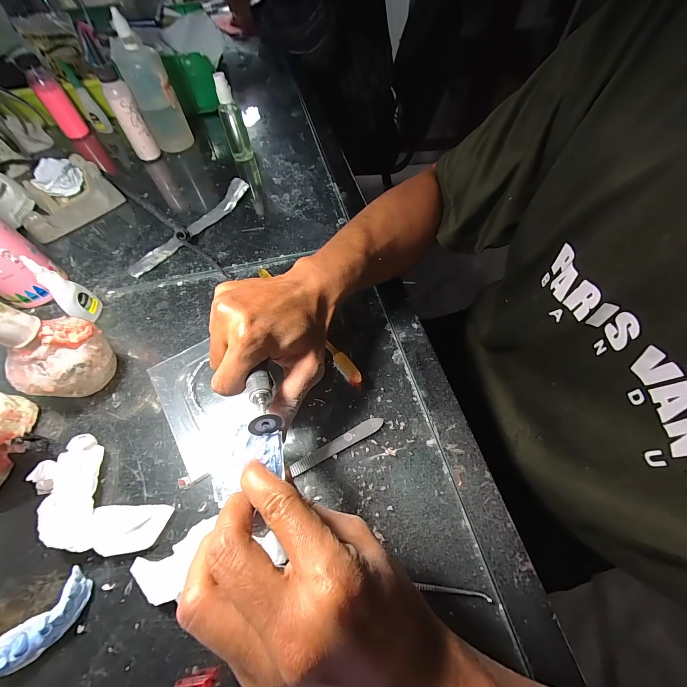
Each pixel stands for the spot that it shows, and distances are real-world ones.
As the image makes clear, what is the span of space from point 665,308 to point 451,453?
0.175 meters

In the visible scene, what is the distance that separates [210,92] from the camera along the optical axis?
56.6 centimetres

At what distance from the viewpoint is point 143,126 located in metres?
0.468

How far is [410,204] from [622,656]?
46.74 inches

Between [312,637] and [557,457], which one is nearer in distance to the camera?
[312,637]

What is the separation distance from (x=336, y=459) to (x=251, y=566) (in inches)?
5.48

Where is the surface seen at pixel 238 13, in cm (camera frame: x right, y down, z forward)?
(-30.0, -94.3, 85.7)

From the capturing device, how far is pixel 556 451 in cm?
28.1

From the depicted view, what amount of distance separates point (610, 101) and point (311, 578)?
0.320m

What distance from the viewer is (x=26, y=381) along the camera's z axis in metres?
0.250

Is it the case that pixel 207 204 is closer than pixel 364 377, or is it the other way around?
pixel 364 377

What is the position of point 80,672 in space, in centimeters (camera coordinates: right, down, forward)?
(-17.7, 22.1, 20.2)

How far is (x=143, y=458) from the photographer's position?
0.269m

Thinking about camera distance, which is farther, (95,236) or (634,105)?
(95,236)

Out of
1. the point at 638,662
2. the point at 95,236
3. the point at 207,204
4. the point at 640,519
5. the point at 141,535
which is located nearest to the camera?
the point at 640,519

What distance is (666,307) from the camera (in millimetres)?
174

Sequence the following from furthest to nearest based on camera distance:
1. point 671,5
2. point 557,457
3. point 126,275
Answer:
point 126,275, point 557,457, point 671,5

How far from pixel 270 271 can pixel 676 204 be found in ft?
1.136

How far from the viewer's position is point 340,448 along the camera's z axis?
26.6 cm

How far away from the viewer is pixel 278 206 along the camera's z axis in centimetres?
43.7

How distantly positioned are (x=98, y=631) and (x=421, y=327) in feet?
1.179

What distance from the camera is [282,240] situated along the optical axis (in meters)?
0.403

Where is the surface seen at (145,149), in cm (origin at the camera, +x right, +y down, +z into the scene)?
(-32.4, -31.8, 49.1)
